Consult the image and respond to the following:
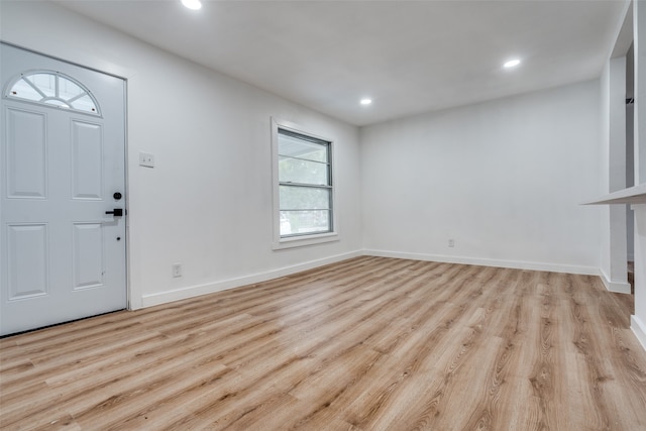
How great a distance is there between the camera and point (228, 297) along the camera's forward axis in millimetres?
3002

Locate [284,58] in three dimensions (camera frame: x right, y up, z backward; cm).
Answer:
(-41, 168, -307)

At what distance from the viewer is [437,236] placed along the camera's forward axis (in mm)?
4883

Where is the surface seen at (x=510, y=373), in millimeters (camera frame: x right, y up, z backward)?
(998, -845, -1535)

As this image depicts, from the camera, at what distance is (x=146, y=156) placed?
2.70 meters

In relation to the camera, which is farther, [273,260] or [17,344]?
[273,260]

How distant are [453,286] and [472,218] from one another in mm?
1693

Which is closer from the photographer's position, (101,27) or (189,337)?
(189,337)

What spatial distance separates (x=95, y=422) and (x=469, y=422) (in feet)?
5.15

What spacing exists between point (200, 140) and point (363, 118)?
309cm

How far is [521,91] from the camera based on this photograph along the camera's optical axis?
13.3ft

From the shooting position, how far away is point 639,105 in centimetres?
184

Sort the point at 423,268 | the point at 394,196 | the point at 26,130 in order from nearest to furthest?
the point at 26,130 < the point at 423,268 < the point at 394,196

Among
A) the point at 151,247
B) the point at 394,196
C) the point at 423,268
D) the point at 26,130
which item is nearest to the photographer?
the point at 26,130

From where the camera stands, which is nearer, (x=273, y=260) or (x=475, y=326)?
(x=475, y=326)

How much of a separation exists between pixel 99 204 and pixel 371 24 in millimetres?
2828

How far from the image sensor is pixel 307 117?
456cm

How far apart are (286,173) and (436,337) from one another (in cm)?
305

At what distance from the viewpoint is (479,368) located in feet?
5.21

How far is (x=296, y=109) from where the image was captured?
4355 millimetres

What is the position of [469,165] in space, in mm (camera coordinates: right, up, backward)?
(2334, 802, -4578)

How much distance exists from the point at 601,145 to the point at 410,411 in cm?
416

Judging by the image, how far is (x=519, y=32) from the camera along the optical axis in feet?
8.75
